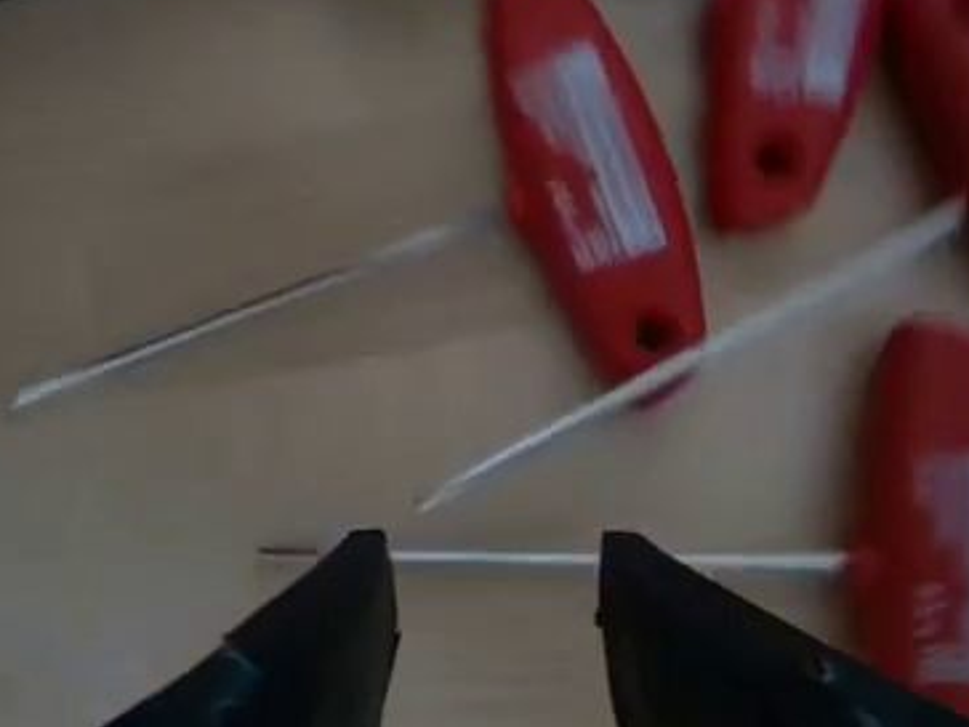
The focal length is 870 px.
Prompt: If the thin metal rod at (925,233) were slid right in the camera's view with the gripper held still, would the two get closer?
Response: No.

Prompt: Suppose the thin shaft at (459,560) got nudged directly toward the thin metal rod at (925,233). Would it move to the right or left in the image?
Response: Right.

